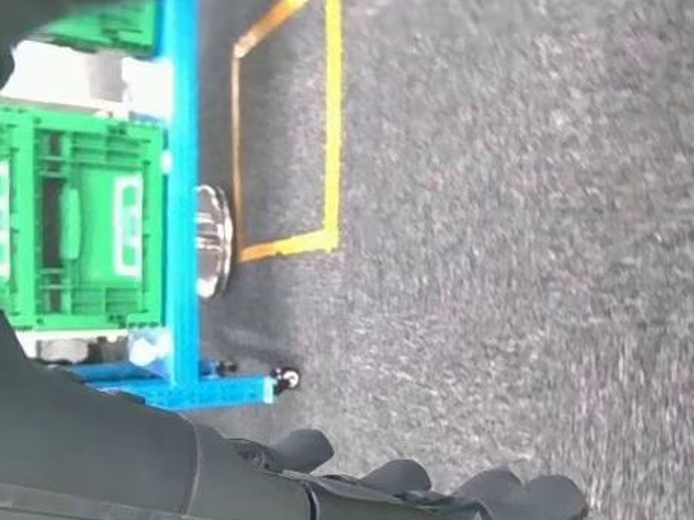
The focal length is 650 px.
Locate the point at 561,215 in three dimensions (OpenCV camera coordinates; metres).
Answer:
(0.175, -0.036, 0.522)

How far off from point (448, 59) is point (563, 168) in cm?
19.6

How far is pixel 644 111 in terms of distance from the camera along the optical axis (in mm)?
458

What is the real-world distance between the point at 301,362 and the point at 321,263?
0.474ft

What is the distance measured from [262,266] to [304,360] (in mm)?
192

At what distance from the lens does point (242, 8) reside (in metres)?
1.113

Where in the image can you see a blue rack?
[183,194]

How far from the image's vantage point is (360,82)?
0.798m

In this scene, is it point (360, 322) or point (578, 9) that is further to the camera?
point (360, 322)

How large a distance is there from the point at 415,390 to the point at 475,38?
14.03 inches

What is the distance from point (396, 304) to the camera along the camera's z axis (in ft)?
2.363

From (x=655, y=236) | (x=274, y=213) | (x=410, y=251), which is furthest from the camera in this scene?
(x=274, y=213)

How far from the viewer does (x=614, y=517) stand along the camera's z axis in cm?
46.4

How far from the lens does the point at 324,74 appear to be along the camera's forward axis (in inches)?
34.51

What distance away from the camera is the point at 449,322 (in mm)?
640

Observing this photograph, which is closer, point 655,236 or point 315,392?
point 655,236

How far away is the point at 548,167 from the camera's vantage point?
1.761 ft

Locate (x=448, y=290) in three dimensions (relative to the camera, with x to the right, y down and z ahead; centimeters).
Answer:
(10.2, 3.1, 64.5)
